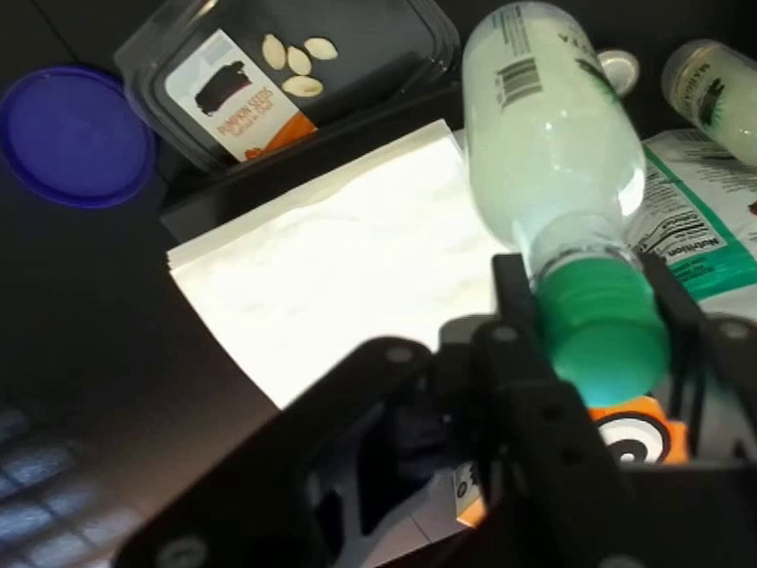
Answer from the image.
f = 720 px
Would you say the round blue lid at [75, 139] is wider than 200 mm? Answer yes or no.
no
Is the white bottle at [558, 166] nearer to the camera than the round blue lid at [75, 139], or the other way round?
the white bottle
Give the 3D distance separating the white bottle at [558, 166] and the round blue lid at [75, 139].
approx. 344 mm
